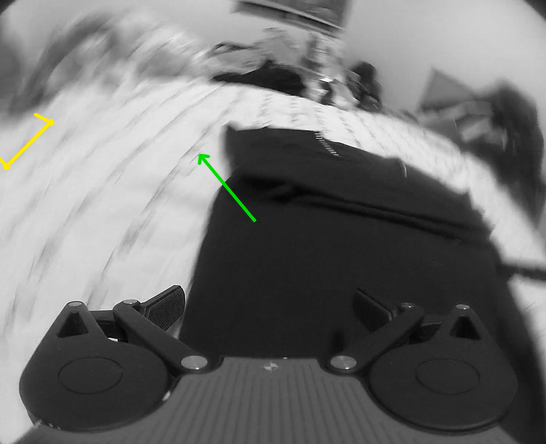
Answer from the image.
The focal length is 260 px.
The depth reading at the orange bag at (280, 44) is 120.9cm.
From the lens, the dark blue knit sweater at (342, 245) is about 21.4cm away.
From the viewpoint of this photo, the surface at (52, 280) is 12.5cm away.
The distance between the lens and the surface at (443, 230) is 26.7cm.
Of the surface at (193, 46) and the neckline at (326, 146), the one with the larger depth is the surface at (193, 46).
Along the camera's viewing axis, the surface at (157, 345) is 6.5cm out.
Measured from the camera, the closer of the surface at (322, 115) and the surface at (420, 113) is the surface at (322, 115).
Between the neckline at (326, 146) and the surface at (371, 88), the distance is 257.5cm.
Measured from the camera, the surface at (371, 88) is 228.6cm away.
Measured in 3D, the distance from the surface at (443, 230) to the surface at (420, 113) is 231.7cm.
